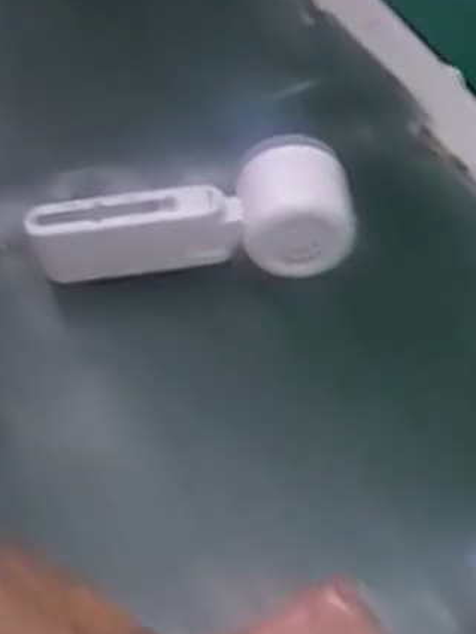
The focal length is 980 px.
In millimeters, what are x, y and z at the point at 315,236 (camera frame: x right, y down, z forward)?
(40, -40, 508)

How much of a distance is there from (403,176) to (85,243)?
0.553ft

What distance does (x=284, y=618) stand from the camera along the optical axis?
1.247 feet

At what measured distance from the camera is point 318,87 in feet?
2.022

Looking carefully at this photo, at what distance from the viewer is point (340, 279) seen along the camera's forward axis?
0.531 meters

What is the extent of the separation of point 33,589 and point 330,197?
0.261m

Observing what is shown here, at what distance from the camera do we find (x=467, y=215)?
1.703 feet

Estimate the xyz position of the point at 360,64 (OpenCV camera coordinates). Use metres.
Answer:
(0.072, -0.143, 0.589)

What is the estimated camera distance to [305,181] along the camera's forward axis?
0.496 metres

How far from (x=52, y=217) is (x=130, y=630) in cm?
26.4

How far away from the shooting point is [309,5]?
0.626 meters

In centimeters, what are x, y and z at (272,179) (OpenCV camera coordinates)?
(1.8, -6.7, 50.6)

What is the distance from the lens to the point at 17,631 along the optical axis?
295mm

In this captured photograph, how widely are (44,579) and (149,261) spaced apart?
24.3 centimetres

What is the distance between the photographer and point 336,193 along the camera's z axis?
0.494m

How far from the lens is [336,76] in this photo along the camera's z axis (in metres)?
0.603
